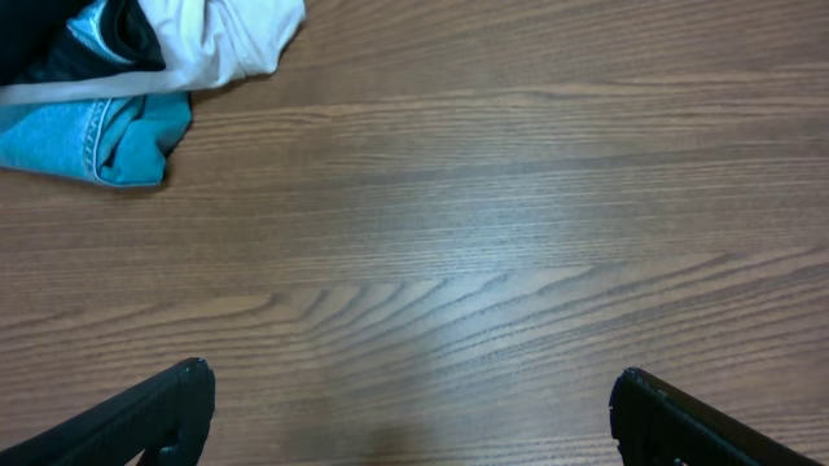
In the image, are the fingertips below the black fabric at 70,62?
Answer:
yes
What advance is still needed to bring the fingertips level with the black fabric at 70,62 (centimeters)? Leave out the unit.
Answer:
25.1
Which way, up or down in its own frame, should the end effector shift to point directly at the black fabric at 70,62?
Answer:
up
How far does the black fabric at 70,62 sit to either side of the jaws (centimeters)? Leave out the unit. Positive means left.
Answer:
24.8
